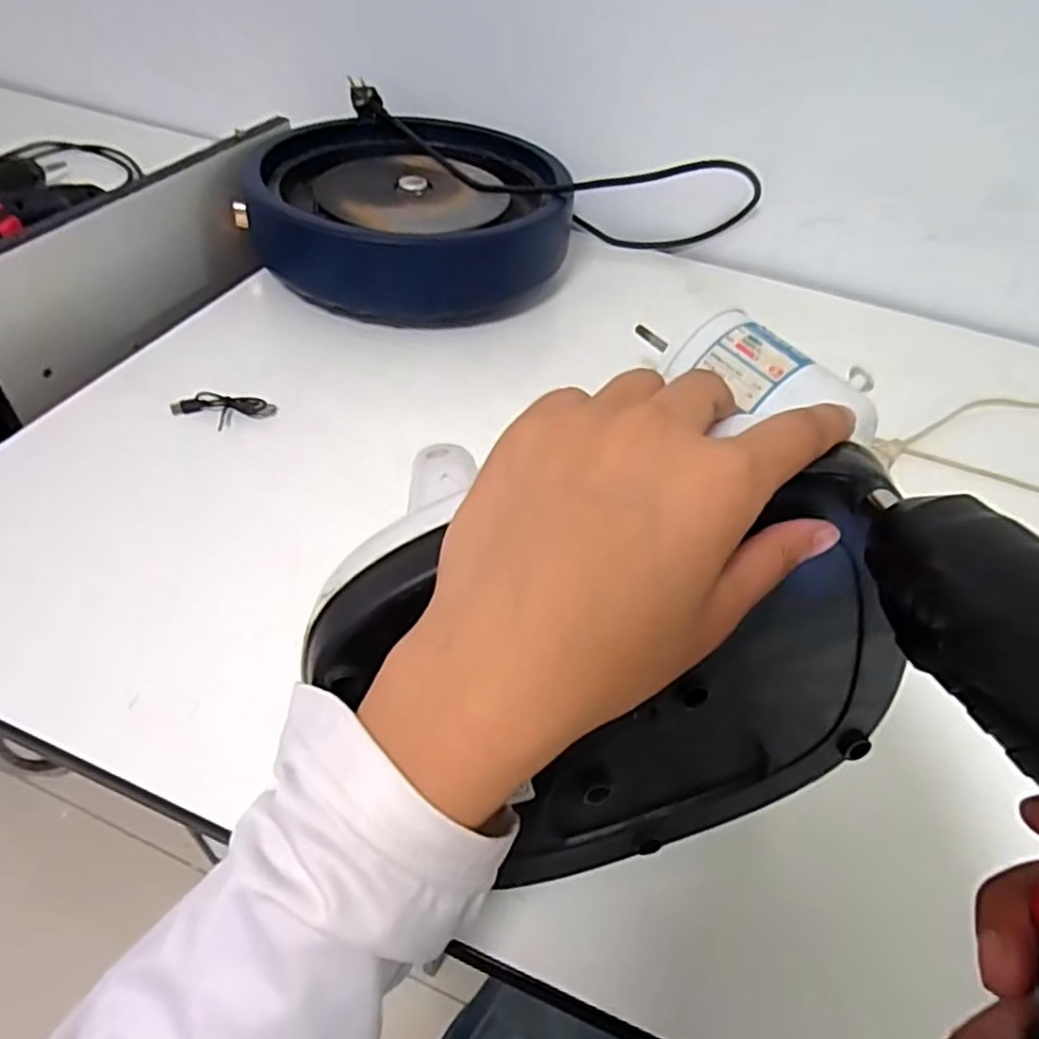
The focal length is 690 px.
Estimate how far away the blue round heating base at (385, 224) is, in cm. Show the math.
Endpoints: (236, 199), (573, 199)
Real size ~ 32.8 cm
Size in the image = 573 - 236 = 337 px
Depth = focal length * real size / size in the image = 690 * 32.8 / 337 = 67.2 cm
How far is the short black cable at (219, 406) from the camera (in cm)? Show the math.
Endpoints: (171, 403), (272, 416)
Real size ~ 7.6 cm
Size in the image = sqrt((272 - 171)**2 + (416 - 403)**2) = 102 px
Depth = focal length * real size / size in the image = 690 * 7.6 / 102 = 51.4 cm
